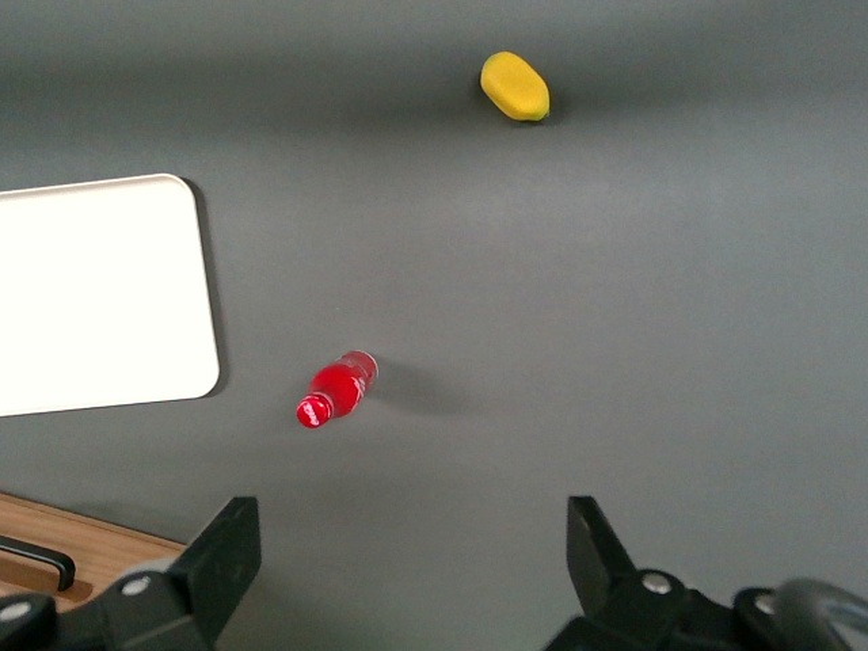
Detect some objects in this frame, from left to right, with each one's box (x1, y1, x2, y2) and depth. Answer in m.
1. red bottle: [297, 350, 377, 429], 0.492 m
2. yellow mango: [480, 52, 549, 121], 0.533 m

